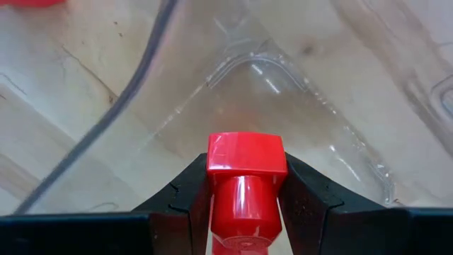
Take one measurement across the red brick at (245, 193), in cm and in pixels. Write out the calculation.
True size: about 2.5 cm
Edges: (211, 193), (277, 193)
Apparent size = 277 - 211 = 66 px
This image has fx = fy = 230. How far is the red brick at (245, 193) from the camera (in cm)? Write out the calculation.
Depth = focal length * true size / apparent size = 230 * 2.5 / 66 = 8.7 cm
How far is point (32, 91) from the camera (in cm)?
14.3
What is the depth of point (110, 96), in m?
0.141
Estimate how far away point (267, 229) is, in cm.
7.9
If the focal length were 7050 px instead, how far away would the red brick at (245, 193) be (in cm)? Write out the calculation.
Depth = focal length * true size / apparent size = 7050 * 2.5 / 66 = 267.0 cm
